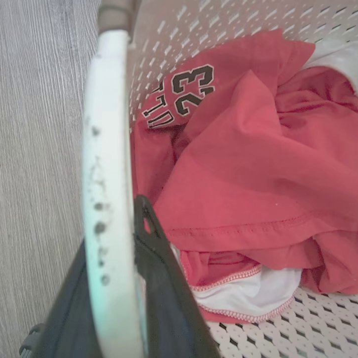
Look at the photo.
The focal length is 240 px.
> How far is the red jersey at (263, 164) from where the picture was taken?
[a] 15.3cm [b] 29.1cm
[a] 15.3cm
> What's the z-distance of point (300, 231) from the camera?
[a] 26.2cm [b] 12.0cm [c] 38.7cm [d] 17.7cm
[d] 17.7cm
> Give me the direct distance from the red jersey at (263, 164) to point (8, 15).
[a] 44.4cm [b] 88.3cm
[a] 44.4cm
